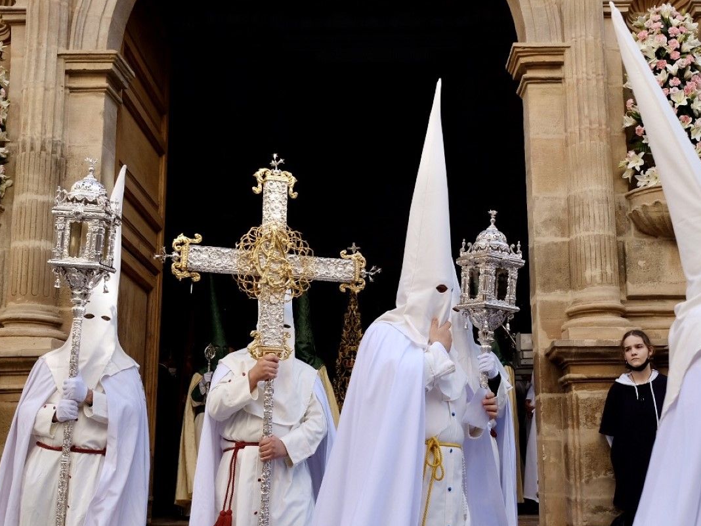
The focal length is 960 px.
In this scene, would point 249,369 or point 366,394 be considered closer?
point 366,394

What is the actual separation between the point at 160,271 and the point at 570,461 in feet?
16.9

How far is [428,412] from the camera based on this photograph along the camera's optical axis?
163 inches

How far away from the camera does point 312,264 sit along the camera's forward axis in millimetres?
5173

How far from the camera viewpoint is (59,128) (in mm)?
7449

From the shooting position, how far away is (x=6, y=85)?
25.1 ft

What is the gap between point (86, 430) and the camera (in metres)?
5.37

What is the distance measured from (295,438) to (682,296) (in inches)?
131

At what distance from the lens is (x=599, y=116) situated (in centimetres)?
712

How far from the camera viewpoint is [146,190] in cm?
956

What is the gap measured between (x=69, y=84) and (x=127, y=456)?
340cm

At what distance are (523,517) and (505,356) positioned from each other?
171 cm

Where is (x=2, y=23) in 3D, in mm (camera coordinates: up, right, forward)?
(1861, -2698, 7845)

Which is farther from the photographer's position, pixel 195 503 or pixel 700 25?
pixel 700 25

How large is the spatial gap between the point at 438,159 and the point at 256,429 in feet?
5.78

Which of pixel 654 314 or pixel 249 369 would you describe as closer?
pixel 249 369

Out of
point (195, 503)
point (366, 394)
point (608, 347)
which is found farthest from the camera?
point (608, 347)

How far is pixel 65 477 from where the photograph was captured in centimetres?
511

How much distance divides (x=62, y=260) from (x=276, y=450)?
147cm

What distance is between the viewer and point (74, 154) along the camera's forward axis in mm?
7516

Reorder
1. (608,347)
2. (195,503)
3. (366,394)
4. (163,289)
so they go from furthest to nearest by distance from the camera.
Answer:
(163,289)
(608,347)
(195,503)
(366,394)

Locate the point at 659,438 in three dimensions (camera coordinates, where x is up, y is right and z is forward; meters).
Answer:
(-0.59, 1.03, 3.13)

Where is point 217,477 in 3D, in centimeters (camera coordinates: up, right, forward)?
(-112, -69, 508)
